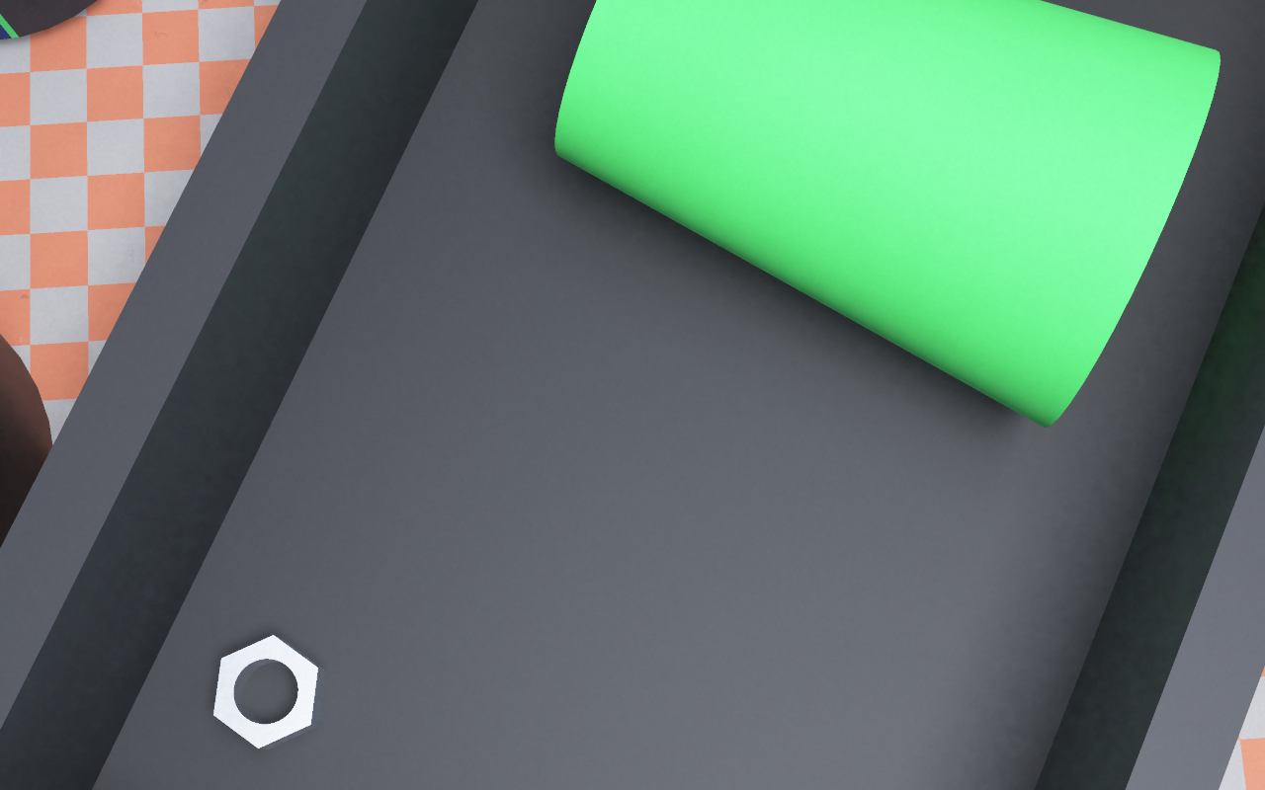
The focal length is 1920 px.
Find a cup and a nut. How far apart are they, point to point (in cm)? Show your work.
Cup: at (907, 162), depth ≈ 33.6 cm
Nut: at (237, 679), depth ≈ 37.8 cm
Gap in the image plane ≈ 15.9 cm
Depth gap = 37.8 - 33.6 = 4.2 cm
Total distance = sqrt(gap in the image plane^2 + depth gap^2) = sqrt(15.9^2 + 4.2^2) = 16.4 cm
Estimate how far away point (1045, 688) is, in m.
0.387
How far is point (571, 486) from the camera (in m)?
0.395
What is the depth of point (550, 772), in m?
0.383
